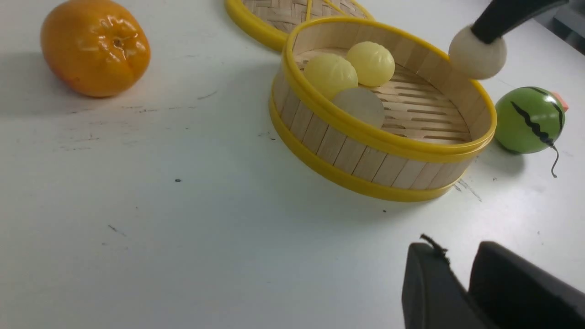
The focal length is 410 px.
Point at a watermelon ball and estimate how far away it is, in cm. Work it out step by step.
Location: (529, 108)
Endpoints: (529, 152), (530, 87)
Apparent size = √((530 - 529)² + (152 - 87)²) = 65 px
Real size ≈ 7.4 cm
Depth = focal length · real size / apparent size = 410 · 7.4 / 65 = 46.7 cm
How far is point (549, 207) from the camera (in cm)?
43.9
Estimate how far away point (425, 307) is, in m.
0.087
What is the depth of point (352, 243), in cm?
32.7
